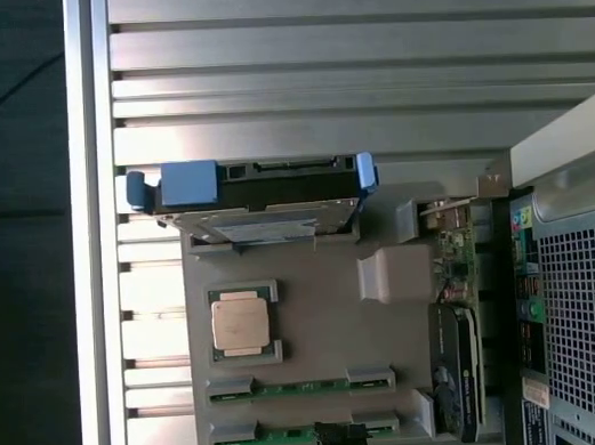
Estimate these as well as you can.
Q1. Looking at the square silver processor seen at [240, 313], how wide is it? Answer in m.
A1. Maybe 0.043 m.

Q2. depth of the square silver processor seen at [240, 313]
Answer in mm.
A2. Approximately 348 mm.

